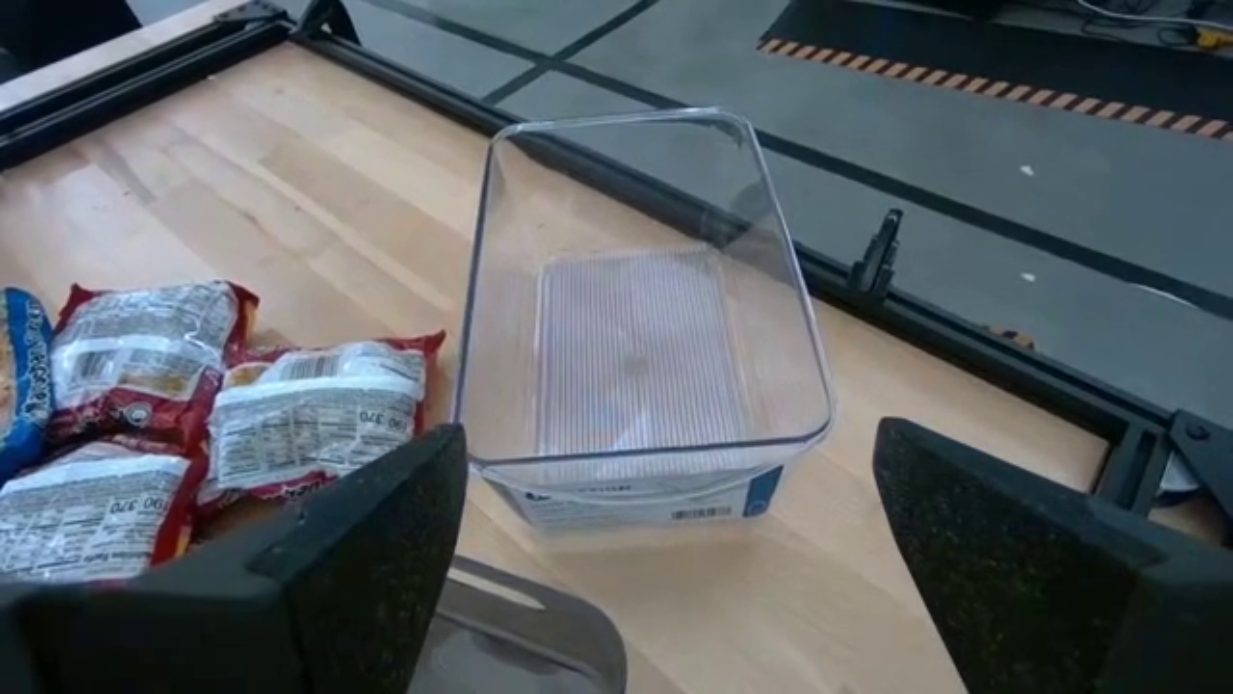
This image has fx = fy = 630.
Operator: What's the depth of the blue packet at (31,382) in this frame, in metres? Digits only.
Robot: 0.362
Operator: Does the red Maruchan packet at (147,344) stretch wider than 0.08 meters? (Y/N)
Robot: Y
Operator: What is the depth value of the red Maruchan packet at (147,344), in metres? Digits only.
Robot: 0.368
